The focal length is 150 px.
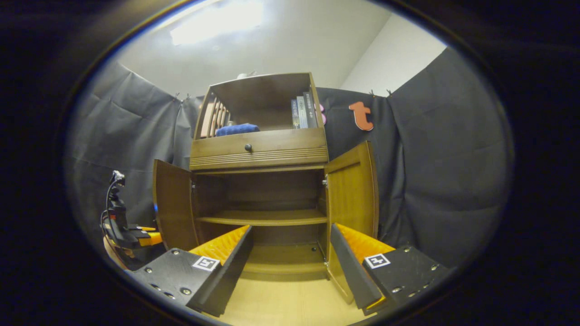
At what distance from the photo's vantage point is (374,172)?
21.4cm

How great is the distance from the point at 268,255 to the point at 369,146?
783mm

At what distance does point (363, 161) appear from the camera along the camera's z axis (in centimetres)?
24.0

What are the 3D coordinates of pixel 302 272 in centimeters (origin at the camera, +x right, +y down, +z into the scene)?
(5.2, 52.8, 47.6)

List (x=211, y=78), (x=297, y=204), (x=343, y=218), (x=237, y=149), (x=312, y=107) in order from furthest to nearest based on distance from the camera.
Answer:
(x=211, y=78), (x=297, y=204), (x=312, y=107), (x=237, y=149), (x=343, y=218)

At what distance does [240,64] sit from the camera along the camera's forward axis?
5.070ft

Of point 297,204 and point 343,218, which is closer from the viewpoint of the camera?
point 343,218

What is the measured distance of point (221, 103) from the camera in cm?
83.1

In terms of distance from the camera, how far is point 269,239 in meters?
0.814

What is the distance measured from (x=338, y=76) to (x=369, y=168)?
8.761 feet

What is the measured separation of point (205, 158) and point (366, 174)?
1.739 ft

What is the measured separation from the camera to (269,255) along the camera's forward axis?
2.163ft

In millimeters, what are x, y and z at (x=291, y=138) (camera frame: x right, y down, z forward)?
(2, -113, 514)

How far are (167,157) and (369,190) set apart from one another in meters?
1.055

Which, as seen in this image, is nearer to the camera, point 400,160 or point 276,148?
point 276,148

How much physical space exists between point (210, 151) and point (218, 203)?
0.365 m

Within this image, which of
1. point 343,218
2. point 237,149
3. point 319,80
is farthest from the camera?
point 319,80

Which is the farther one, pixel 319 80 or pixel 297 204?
pixel 319 80

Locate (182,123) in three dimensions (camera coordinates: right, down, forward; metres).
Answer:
(-0.818, -0.370, 0.829)

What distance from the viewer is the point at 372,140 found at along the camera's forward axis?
94.2cm

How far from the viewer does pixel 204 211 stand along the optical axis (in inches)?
21.33

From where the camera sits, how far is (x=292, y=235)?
81.5 centimetres

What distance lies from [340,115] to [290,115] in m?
0.375
